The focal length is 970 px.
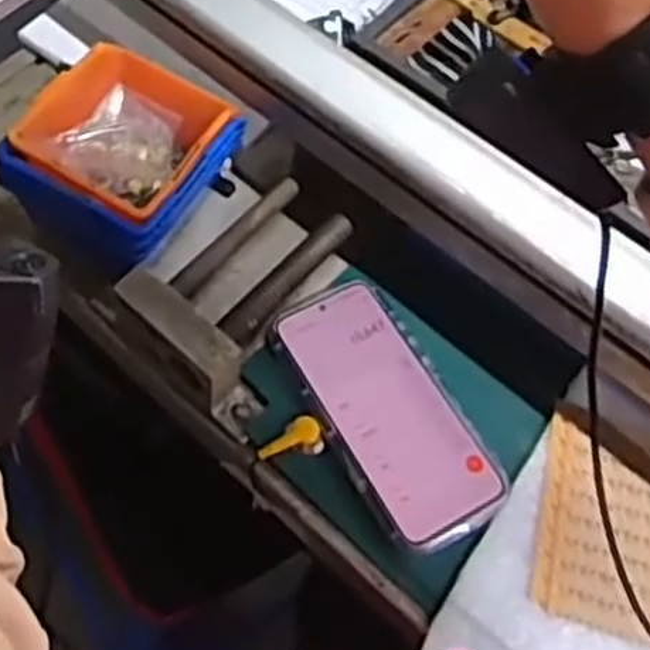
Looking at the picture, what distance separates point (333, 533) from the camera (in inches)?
23.95

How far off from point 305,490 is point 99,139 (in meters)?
0.269

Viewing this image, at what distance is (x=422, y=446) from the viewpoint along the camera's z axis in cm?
62.2

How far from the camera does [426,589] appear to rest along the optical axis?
59.7 centimetres

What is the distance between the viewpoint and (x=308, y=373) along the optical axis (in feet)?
2.063

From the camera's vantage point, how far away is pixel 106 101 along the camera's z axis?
66.5cm

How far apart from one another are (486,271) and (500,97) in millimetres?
262

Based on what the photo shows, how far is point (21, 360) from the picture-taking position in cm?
33.0

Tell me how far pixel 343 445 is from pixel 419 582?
3.39 inches

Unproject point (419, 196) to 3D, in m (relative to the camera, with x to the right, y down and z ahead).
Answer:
(0.057, -0.079, 0.595)

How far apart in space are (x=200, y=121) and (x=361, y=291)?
16.2cm

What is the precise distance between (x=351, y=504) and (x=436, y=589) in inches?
2.55

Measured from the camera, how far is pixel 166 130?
666 mm

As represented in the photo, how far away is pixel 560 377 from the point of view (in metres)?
0.662

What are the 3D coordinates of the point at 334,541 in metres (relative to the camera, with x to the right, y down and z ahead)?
(0.003, 0.125, 0.606)

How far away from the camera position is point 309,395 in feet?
2.054

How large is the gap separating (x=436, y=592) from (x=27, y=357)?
13.39 inches

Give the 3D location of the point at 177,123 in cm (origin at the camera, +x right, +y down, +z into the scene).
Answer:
(-10.4, -14.1, 66.7)
